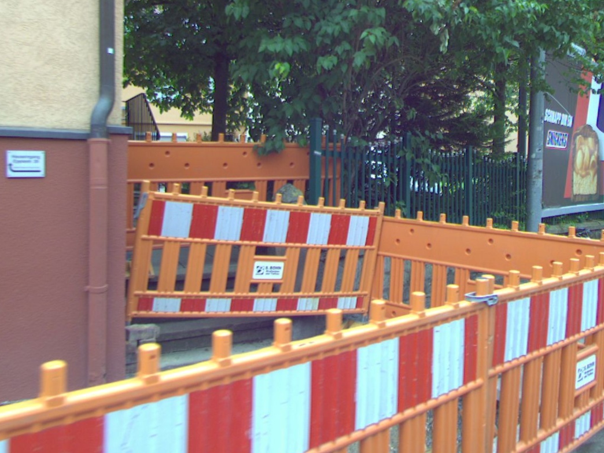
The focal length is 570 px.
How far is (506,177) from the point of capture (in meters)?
8.52

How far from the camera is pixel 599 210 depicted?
38.2 ft

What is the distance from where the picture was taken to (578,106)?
10.1m

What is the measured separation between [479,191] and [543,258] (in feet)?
6.95

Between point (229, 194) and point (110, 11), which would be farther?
point (229, 194)

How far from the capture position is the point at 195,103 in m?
13.5

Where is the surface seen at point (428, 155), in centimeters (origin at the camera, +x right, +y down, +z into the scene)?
(141, -76, 636)

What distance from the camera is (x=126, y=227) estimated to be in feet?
12.3

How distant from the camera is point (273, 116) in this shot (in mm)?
5335

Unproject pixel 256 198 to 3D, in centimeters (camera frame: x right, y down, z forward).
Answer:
(-41, -25, 519)

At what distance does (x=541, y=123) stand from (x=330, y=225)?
4.73 meters

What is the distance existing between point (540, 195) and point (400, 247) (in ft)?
13.3

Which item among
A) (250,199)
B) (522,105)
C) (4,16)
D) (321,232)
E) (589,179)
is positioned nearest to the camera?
(4,16)

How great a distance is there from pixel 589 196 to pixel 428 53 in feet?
19.7

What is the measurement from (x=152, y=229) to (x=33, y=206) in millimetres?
877

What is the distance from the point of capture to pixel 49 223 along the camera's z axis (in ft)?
11.6

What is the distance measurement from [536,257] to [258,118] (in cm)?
480

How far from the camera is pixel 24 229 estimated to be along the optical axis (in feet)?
11.4

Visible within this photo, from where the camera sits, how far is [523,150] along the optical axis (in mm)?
9582

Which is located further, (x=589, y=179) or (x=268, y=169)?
(x=589, y=179)

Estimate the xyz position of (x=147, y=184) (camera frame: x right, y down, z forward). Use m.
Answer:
(-1.09, -0.29, 4.05)

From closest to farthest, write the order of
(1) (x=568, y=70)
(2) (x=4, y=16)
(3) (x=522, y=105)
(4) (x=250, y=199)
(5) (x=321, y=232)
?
1. (2) (x=4, y=16)
2. (5) (x=321, y=232)
3. (4) (x=250, y=199)
4. (1) (x=568, y=70)
5. (3) (x=522, y=105)

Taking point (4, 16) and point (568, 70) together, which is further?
point (568, 70)
